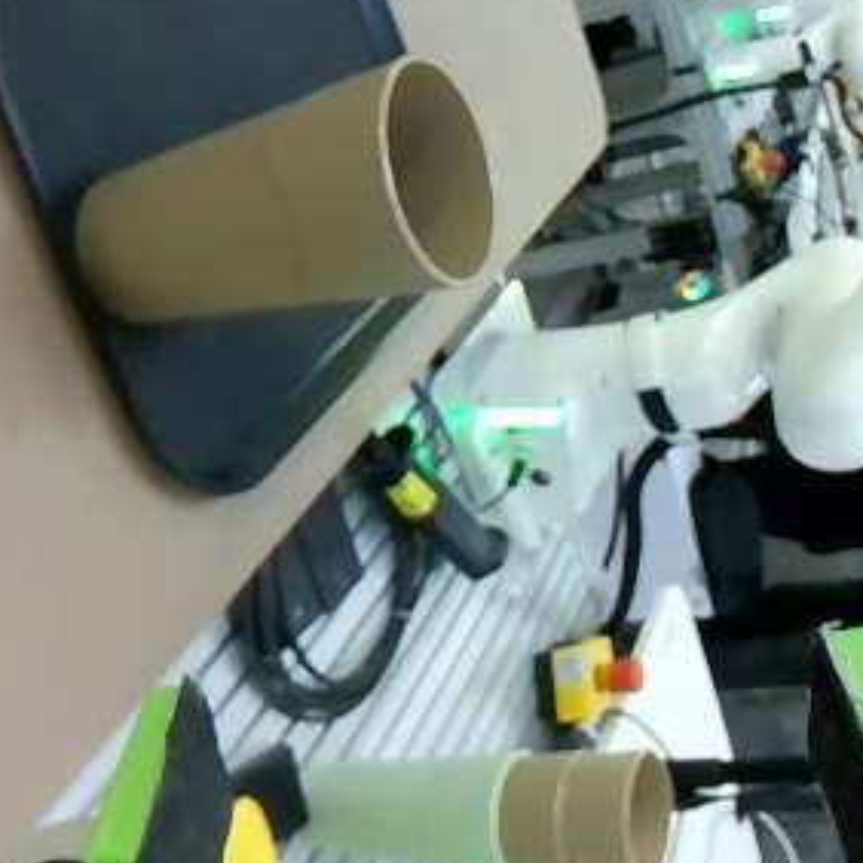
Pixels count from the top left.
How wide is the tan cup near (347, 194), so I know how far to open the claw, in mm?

My estimate is 70 millimetres.

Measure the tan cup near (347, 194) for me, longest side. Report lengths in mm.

About 162 millimetres.

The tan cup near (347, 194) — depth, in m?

I'd say 0.357 metres.

